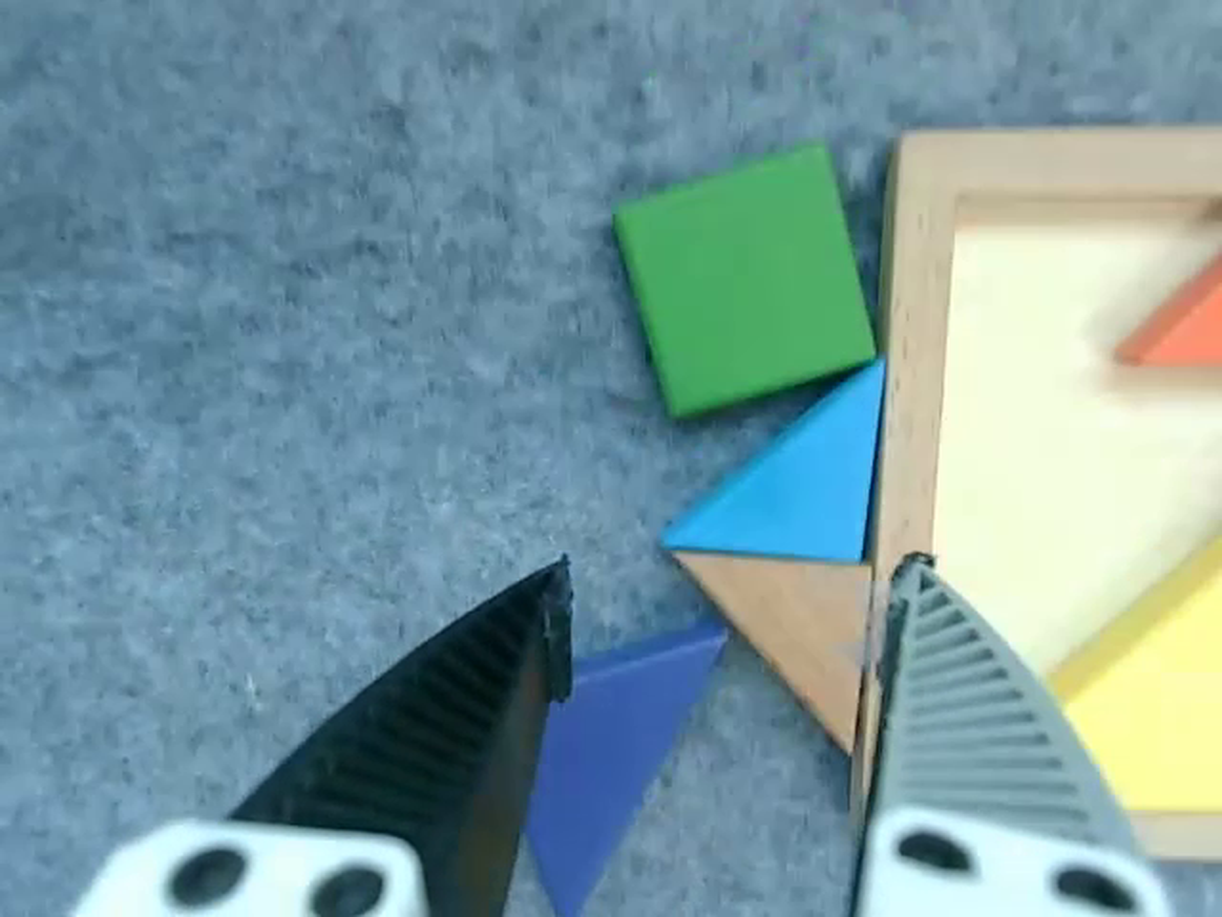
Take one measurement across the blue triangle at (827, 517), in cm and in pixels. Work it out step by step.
Actual size ≈ 2.4 cm
Edges: (769, 448), (861, 557)
Size in the image = sqrt((861 - 769)^2 + (557 - 448)^2) = 143 px
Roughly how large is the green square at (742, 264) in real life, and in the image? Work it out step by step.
Actual size ≈ 3.5 cm
Edges: (718, 176), (778, 389)
Size in the image = sqrt((778 - 718)^2 + (389 - 176)^2) = 221 px
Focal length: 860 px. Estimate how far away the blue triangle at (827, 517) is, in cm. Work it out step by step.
Distance = focal length * actual size / size in the image = 860 * 2.4 / 143 = 14.4 cm
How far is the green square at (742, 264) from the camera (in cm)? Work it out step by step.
Distance = focal length * actual size / size in the image = 860 * 3.5 / 221 = 13.6 cm
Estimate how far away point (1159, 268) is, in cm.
14.0
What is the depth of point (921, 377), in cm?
13.9
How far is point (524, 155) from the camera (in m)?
0.144
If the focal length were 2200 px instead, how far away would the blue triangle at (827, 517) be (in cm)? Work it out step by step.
Distance = focal length * actual size / size in the image = 2200 * 2.4 / 143 = 36.9 cm
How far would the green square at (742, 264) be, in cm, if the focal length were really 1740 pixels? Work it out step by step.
Distance = focal length * actual size / size in the image = 1740 * 3.5 / 221 = 27.6 cm
